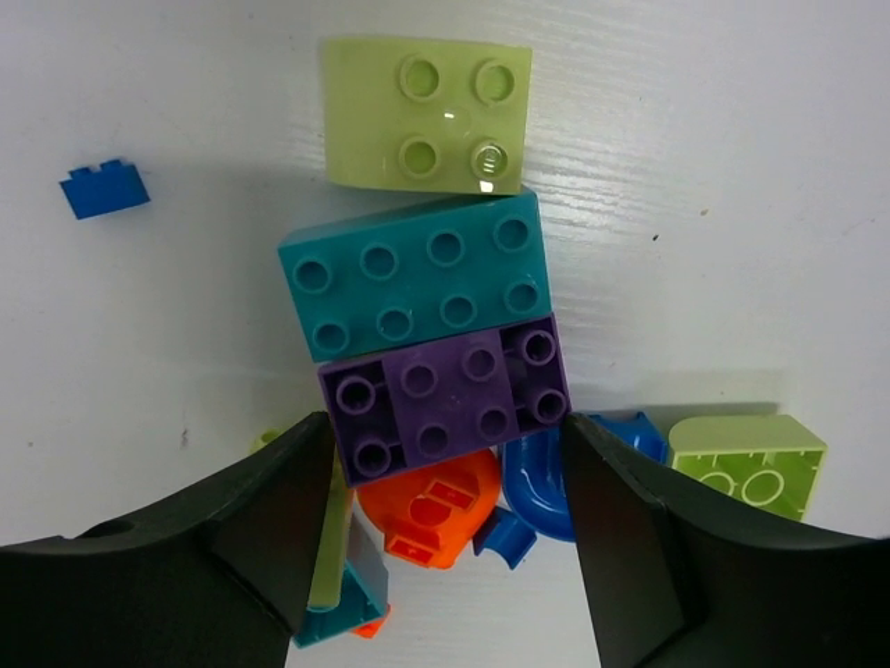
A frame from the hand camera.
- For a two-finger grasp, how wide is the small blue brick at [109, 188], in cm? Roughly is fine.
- 1 cm
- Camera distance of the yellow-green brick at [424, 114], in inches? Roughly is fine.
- 5 in
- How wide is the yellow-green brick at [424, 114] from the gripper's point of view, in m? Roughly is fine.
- 0.03 m
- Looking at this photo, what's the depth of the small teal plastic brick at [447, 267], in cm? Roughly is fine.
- 13 cm
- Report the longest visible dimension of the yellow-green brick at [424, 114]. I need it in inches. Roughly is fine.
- 2 in
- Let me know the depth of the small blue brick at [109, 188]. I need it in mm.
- 132 mm
